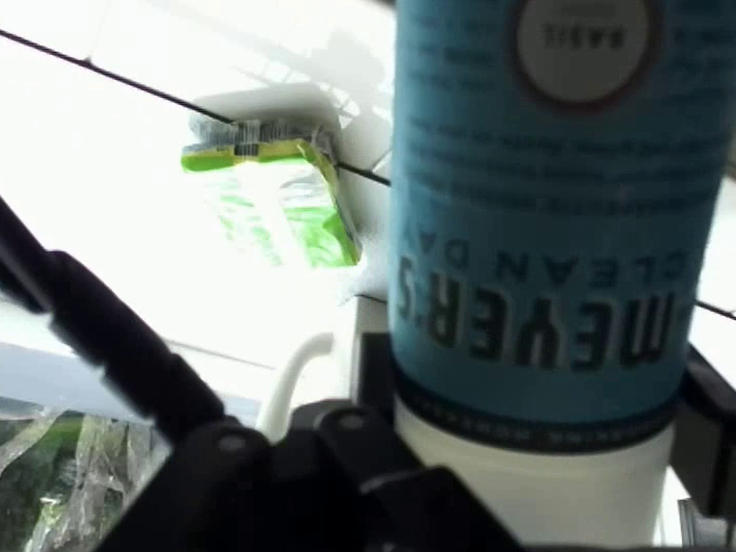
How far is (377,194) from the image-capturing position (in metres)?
0.452

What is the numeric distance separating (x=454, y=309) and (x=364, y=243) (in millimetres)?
372

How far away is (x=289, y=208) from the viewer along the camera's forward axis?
43.2cm

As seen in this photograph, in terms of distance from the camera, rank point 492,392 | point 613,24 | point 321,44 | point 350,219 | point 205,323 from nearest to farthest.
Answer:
point 613,24 < point 492,392 < point 321,44 < point 350,219 < point 205,323

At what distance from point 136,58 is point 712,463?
32.0 centimetres

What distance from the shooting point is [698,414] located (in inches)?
5.38

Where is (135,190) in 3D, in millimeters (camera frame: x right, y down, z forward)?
(-141, -52, 466)

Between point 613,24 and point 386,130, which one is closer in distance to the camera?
point 613,24

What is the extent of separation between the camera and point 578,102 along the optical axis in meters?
0.110

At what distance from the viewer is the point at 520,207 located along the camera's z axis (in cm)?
11.7

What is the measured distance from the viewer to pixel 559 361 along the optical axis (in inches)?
4.94

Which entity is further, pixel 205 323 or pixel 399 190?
pixel 205 323

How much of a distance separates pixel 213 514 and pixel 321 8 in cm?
27.7

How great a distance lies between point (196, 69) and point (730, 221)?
1.087 ft

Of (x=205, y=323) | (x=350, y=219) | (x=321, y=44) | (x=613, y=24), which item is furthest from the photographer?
(x=205, y=323)

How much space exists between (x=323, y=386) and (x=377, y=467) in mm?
432

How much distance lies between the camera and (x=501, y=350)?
127 millimetres

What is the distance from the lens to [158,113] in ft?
1.315

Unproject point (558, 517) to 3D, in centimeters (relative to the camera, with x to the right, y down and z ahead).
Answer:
(3.4, 4.3, 13.6)

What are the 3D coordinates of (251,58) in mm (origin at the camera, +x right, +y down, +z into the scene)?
(-55, -102, 362)

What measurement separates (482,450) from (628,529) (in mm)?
32

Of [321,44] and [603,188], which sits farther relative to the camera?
[321,44]

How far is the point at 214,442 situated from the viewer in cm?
11.4
